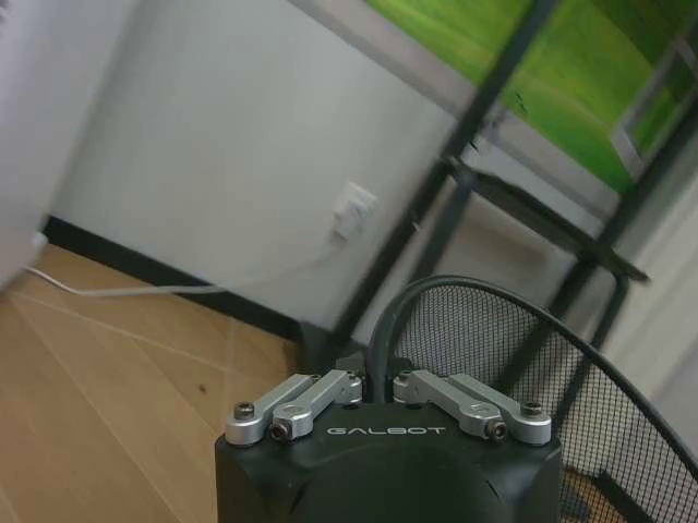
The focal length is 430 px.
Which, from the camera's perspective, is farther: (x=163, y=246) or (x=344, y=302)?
(x=344, y=302)

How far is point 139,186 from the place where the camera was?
930mm

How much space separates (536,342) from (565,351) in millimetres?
90

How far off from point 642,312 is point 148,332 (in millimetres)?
1240

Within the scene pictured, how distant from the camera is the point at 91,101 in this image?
0.637 meters

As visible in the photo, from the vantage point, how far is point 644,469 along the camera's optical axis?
1261 mm

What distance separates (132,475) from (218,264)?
55.5 centimetres

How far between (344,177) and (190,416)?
0.610 meters

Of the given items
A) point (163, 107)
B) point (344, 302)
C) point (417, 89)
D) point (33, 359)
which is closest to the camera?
point (33, 359)

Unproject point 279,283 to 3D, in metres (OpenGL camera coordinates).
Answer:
(-0.177, -0.042, -1.074)

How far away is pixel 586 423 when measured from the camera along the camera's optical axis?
4.141ft

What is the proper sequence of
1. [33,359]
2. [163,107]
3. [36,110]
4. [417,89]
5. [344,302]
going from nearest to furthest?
1. [36,110]
2. [33,359]
3. [163,107]
4. [417,89]
5. [344,302]

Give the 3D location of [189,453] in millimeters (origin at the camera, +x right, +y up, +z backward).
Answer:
(-235, -273, -623)

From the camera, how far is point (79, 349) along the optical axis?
692 millimetres

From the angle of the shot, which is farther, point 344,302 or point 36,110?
point 344,302

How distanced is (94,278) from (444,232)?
2.368 feet

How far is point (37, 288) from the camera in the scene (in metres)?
0.769

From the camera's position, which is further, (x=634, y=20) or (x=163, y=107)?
(x=634, y=20)

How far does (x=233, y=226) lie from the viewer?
1.002 meters

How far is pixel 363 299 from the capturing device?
0.983 m

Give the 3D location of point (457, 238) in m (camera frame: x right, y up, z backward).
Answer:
(0.281, 0.076, -1.129)

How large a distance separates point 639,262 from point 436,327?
1.830 ft

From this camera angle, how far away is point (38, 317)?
0.705 m
